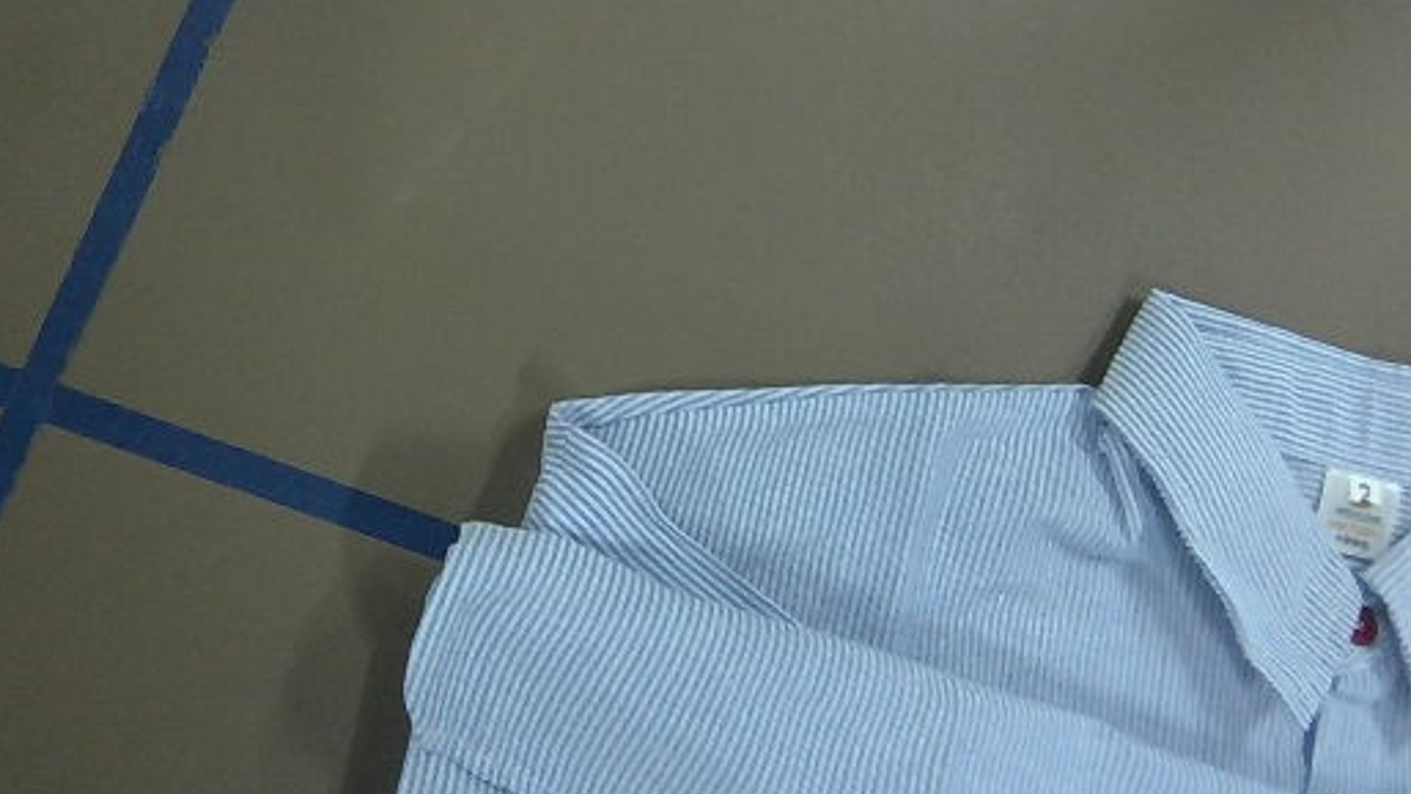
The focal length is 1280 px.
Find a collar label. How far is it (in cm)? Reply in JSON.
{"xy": [1357, 512], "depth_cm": 38.1}
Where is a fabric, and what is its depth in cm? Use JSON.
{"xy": [827, 638], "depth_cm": 32.7}
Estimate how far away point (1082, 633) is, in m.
0.36
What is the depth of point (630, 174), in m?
0.35
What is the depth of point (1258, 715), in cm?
36.1
